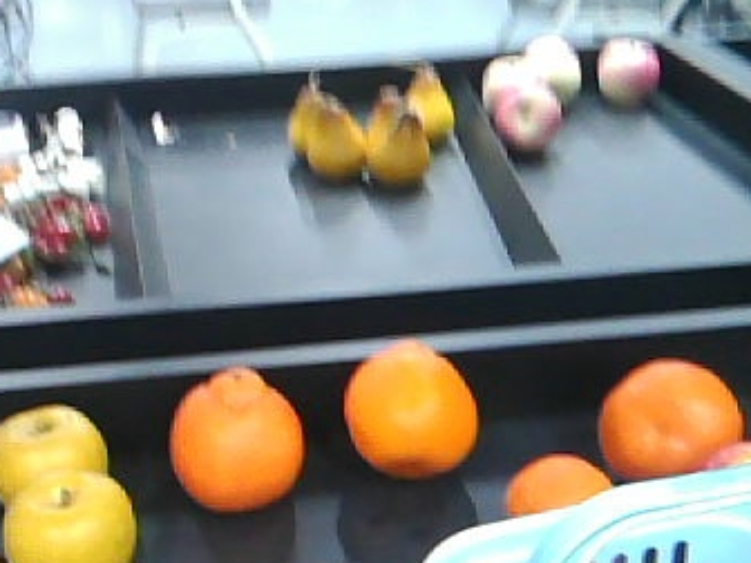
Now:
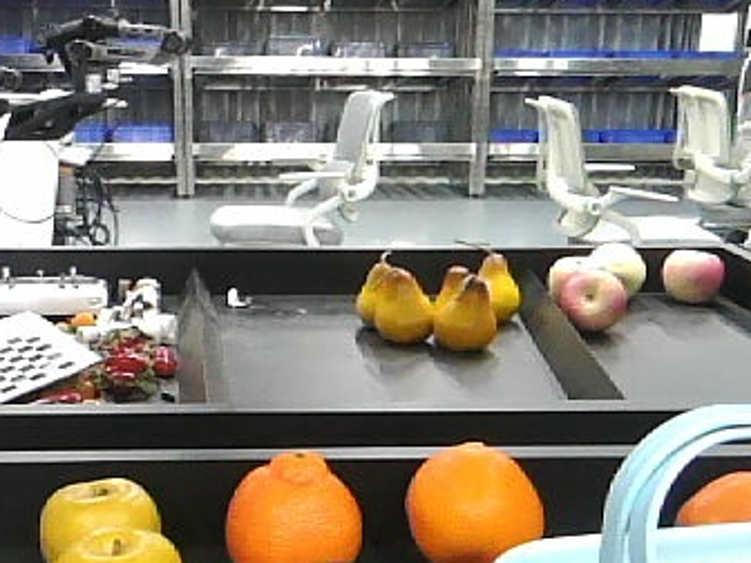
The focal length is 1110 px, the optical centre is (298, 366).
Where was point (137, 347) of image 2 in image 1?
[65, 210]
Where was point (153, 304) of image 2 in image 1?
[76, 151]
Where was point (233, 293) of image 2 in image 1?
[159, 121]
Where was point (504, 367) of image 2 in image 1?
[439, 206]
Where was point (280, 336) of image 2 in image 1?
[212, 178]
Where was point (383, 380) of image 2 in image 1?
[318, 232]
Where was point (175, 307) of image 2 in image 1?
[100, 146]
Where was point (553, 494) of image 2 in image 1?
[485, 387]
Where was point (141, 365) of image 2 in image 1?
[71, 234]
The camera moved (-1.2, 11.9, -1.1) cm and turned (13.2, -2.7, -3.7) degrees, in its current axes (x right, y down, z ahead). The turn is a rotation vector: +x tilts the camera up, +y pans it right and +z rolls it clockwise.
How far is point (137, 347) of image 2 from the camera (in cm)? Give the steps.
Match in image 1: (65, 210)
Lens distortion: small
Corrected for the turn = (65, 210) rotated by (-13.2, 2.7, 3.7) degrees = (123, 454)
Shift in y = 454 - 347 = 107 px
Pixels from centre = 454 - 366 = 88 px
Depth = (focal length * move down - pixels from centre * move ahead) / shift = (1110 * 11.9 - 88 * (-1.1)) / 107 = (13209 - (-96.8)) / 107 = 13305.8 / 107 = 124.4 cm
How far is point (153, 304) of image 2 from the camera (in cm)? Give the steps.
Match in image 1: (76, 151)
Lens distortion: small
Corrected for the turn = (76, 151) rotated by (-13.2, 2.7, 3.7) degrees = (139, 398)
Shift in y = 398 - 304 = 94 px
Pixels from centre = 398 - 366 = 32 px
Depth = (focal length * move down - pixels from centre * move ahead) / shift = (1110 * 11.9 - 32 * (-1.1)) / 94 = (13209 - (-35.2)) / 94 = 13244.2 / 94 = 140.9 cm
